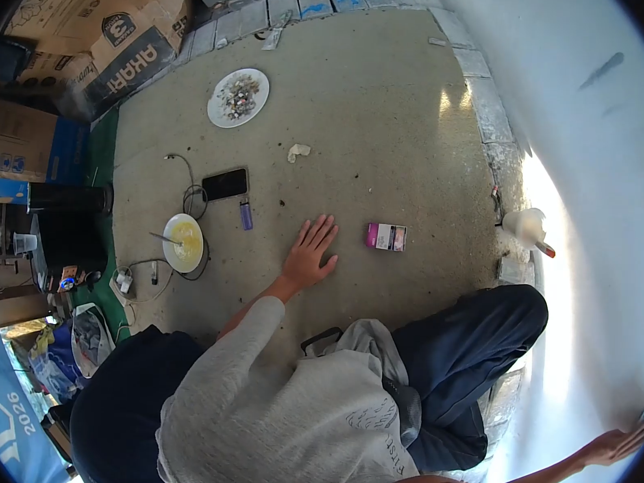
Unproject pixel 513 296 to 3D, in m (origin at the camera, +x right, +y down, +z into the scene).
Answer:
(0.354, 0.101, 0.351)

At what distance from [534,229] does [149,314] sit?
1168 mm

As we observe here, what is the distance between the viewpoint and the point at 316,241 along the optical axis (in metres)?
0.578

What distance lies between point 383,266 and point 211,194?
67.90 inches

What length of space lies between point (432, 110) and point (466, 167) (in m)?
0.166

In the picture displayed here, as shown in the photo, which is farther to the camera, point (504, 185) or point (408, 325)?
point (504, 185)

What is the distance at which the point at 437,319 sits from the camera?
0.425 metres

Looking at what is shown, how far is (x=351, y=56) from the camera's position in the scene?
1.799 ft

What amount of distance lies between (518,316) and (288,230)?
21.18 inches

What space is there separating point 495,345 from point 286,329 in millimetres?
494

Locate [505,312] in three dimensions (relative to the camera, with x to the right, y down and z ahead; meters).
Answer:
(0.328, 0.125, 0.344)

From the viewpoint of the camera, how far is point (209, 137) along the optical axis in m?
0.621

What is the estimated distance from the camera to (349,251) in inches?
22.82

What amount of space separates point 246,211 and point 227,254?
0.426 feet

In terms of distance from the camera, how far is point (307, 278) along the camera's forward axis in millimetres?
567

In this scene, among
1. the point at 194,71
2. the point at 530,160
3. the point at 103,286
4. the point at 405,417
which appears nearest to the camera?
the point at 405,417

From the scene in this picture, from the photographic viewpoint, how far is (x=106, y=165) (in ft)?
2.384

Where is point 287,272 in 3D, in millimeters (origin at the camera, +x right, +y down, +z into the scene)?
(-79, 72, 567)

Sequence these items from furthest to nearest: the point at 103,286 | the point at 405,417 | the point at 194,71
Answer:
the point at 103,286 > the point at 194,71 > the point at 405,417

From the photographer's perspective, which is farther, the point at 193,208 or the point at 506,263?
the point at 193,208

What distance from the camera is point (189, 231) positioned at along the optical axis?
61.2 cm

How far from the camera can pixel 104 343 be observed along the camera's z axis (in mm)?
730
